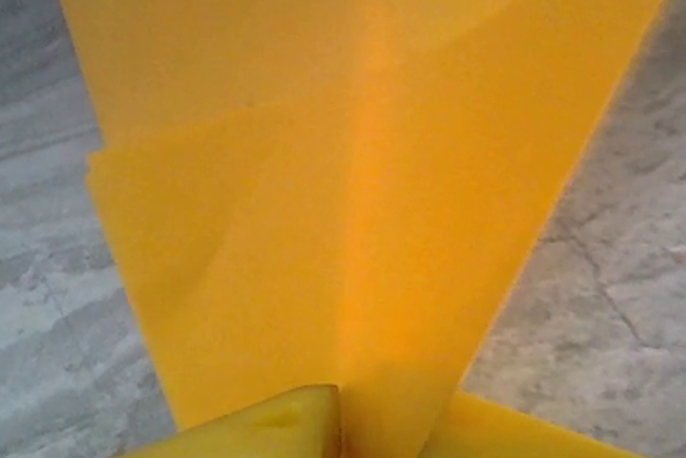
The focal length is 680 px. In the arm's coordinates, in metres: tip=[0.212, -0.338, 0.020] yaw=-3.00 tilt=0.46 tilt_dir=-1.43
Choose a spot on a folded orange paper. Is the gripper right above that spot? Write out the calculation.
Folded orange paper: pixel (385, 26)
Where the gripper would land: (368, 421)
Error right in the image ~ 0.003 m
Error up in the image ~ 0.053 m
Image right, in the arm's axes = (cos(yaw), sin(yaw)) = (cos(-3.00), sin(-3.00)) = (-0.990, -0.141)
Image up, in the arm's axes = (-sin(yaw), cos(yaw)) = (0.141, -0.990)
Move = error right * image right + error up * image up = 0.003 * (-0.990, -0.141) + 0.053 * (0.141, -0.990) = (0.005, -0.053) m
Target = tip + move = (0.212, -0.338) + (0.005, -0.053) = (0.217, -0.391) m
Length of the move = sqrt(0.005**2 + (-0.053)**2) = 0.053 m
Lined up (within 0.02 m)? 0.053 >= 0.02, so no
